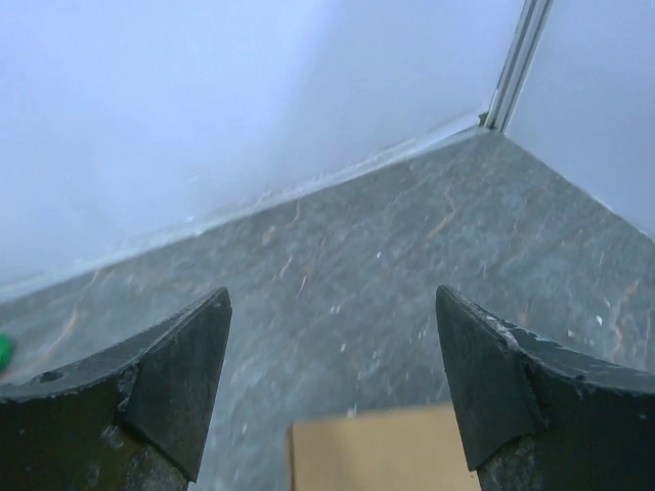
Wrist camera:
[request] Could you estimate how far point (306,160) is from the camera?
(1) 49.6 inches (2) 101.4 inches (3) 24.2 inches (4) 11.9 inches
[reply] (3) 24.2 inches
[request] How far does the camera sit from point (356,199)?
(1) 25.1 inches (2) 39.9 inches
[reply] (1) 25.1 inches
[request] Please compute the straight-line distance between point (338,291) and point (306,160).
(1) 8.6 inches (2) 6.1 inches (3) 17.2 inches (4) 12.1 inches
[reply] (1) 8.6 inches
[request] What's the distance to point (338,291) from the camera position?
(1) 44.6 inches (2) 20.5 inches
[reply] (2) 20.5 inches
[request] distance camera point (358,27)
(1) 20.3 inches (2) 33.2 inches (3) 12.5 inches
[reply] (1) 20.3 inches
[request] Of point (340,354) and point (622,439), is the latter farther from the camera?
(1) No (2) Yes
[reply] (1) No
